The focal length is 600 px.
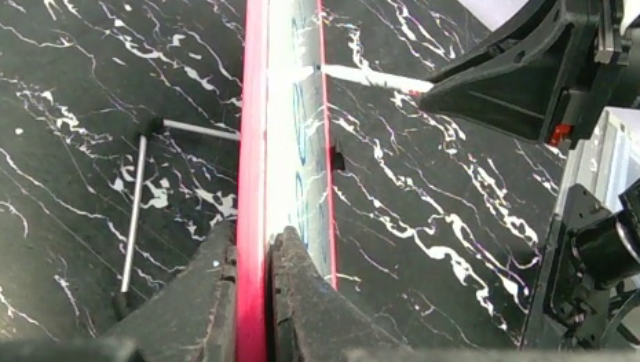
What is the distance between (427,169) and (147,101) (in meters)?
0.277

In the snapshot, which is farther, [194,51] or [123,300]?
[194,51]

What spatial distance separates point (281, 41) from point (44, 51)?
0.312 meters

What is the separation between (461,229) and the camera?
22.41 inches

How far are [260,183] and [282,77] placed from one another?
0.165 feet

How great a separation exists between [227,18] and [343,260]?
9.46 inches

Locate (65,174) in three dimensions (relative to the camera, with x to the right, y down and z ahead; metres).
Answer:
(-0.168, -0.004, 0.377)

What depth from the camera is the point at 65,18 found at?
17.09 inches

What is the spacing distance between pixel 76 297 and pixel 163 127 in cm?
14.5

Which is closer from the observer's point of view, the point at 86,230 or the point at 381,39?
the point at 86,230

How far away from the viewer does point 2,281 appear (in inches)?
12.82

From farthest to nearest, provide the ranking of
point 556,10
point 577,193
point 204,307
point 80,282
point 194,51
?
point 577,193 > point 194,51 > point 80,282 > point 556,10 > point 204,307

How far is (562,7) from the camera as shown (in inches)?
12.22

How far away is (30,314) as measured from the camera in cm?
32.7

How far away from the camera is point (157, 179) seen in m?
0.414

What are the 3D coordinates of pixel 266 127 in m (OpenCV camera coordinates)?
(-0.012, -0.012, 0.133)

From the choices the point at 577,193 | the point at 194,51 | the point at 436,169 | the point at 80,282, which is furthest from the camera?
the point at 577,193

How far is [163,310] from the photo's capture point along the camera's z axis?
0.087 metres

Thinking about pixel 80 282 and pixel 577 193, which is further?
pixel 577 193

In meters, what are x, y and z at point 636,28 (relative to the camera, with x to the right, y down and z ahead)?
(0.165, -0.080, 0.325)

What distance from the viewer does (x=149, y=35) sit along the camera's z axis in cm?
47.2

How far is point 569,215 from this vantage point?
0.662 m

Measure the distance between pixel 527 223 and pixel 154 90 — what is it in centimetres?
40.2
